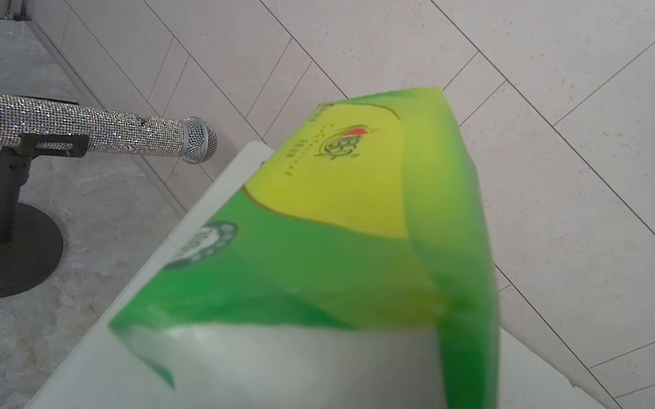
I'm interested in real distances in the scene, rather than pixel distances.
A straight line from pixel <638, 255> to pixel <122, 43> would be twenty-nine inches long.
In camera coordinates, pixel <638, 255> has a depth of thirteen inches.
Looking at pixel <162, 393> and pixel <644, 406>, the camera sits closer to pixel <162, 393>.
